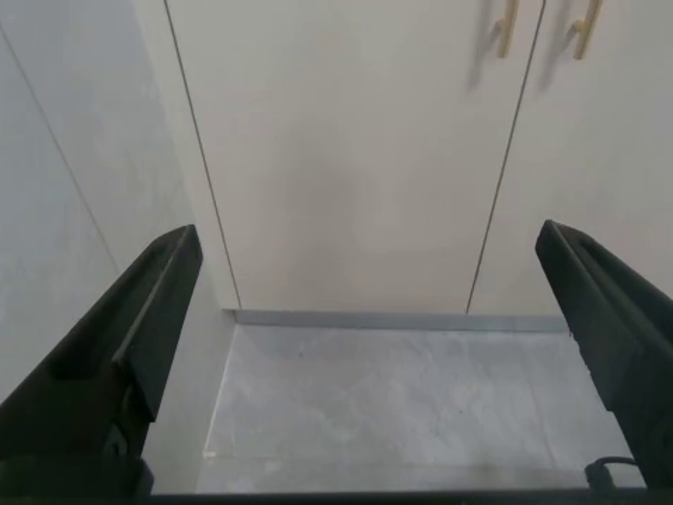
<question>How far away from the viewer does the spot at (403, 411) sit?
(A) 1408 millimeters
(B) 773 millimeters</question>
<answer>(B) 773 millimeters</answer>
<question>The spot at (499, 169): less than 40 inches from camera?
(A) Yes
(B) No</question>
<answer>(A) Yes</answer>
